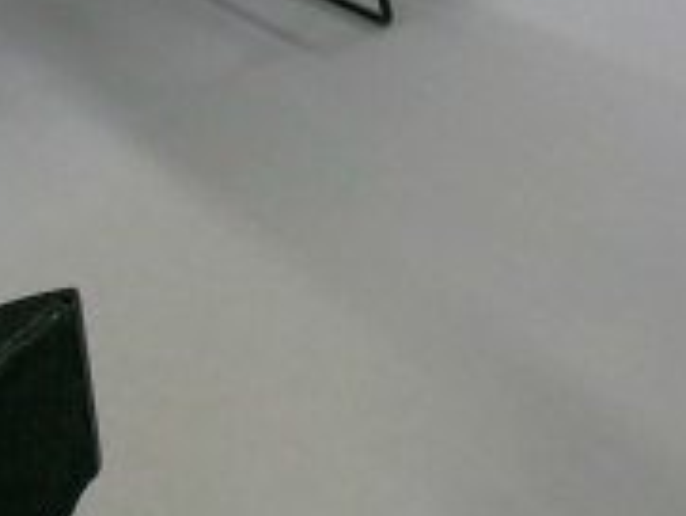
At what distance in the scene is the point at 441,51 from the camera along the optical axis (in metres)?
0.31

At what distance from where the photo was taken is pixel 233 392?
22.8 cm

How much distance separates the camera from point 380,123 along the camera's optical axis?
0.29 m

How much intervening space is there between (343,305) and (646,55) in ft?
0.46

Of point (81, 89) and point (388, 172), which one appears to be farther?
point (81, 89)

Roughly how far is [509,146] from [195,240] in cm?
10.6

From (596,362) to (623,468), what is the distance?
3.0cm

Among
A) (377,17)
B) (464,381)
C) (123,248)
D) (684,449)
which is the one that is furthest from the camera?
(377,17)

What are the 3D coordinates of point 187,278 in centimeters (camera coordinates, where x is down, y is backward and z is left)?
(0.6, -26.0, 4.7)

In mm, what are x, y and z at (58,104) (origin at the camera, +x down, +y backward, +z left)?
(-62, -343, 113)

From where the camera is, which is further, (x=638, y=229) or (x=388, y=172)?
(x=388, y=172)

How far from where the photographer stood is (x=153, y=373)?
9.41 inches

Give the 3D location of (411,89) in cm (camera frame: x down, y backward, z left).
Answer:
(-6.1, -29.6, -2.5)

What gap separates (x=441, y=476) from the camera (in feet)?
0.65

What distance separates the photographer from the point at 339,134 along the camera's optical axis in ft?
0.95

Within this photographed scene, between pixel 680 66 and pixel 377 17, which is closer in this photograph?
pixel 680 66

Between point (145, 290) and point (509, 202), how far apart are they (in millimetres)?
115

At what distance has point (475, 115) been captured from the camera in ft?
0.91

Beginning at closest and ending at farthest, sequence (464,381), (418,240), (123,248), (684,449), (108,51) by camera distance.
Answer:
(684,449) < (464,381) < (418,240) < (123,248) < (108,51)

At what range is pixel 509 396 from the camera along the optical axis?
206 mm

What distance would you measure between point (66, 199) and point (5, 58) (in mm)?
113

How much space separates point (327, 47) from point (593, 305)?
0.526ft

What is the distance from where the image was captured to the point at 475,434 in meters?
0.20
